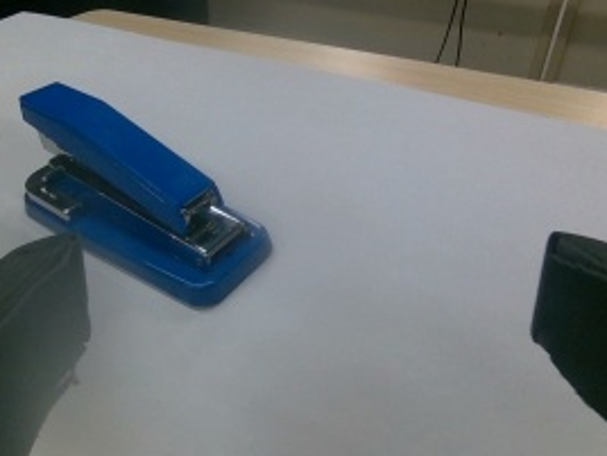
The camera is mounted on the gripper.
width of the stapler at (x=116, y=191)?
2.3 in
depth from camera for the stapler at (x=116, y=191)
8.8 in
